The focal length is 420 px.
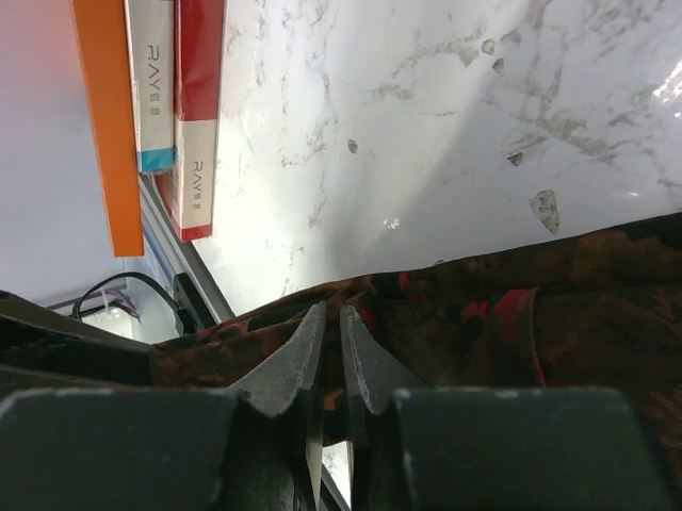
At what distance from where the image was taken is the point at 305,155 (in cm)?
18.0

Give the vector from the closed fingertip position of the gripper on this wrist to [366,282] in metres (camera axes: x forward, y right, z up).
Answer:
(0.011, 0.012, 0.011)

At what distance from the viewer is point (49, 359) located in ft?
0.406

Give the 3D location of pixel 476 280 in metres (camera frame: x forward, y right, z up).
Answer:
(0.120, 0.040, -0.007)

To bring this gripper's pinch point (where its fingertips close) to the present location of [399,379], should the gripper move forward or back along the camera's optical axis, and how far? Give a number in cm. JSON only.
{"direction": "back", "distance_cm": 6.6}

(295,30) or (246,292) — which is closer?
(295,30)

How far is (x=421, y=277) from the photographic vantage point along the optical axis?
13.8 centimetres

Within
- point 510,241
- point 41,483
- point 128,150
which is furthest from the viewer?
point 128,150

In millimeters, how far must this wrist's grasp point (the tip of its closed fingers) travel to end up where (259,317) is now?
28

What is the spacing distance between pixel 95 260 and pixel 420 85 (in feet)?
1.988

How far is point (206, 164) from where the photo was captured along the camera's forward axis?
0.836 feet

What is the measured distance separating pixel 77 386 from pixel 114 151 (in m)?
0.167

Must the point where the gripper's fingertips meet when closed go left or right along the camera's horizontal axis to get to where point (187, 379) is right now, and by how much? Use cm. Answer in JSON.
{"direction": "left", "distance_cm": 4.9}

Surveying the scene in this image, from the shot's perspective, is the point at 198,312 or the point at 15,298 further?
the point at 198,312

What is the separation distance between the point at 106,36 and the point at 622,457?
0.235 meters

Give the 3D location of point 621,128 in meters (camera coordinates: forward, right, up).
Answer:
(0.086, 0.059, 0.027)

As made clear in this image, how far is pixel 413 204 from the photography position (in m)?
0.139

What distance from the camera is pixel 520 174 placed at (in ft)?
0.350

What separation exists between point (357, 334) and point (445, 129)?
0.064 meters

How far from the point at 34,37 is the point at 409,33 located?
0.404m

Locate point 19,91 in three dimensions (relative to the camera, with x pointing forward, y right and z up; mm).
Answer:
(392, -304, 158)

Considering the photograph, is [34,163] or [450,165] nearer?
[450,165]

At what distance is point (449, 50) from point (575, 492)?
0.112m

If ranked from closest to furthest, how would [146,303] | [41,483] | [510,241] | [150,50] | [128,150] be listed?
[41,483] < [510,241] < [150,50] < [128,150] < [146,303]

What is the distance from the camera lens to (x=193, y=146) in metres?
0.242

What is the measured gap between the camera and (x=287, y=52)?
170mm

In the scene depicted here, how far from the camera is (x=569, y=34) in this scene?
0.293ft
